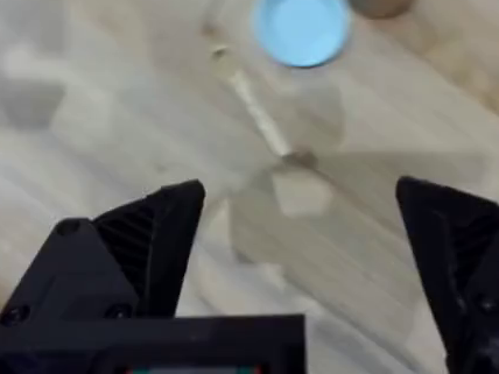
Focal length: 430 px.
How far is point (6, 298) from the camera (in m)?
0.377
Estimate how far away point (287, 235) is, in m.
0.375
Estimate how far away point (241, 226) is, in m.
0.375
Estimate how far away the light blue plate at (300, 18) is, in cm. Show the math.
Physical span ≈ 8.0 cm
Edge pixels: (254, 20), (349, 20)
Span in pixels = 349 - 254 = 95 px
Distance = focal length × physical span / span in pixels = 430 × 8.0 / 95 = 36.2 cm
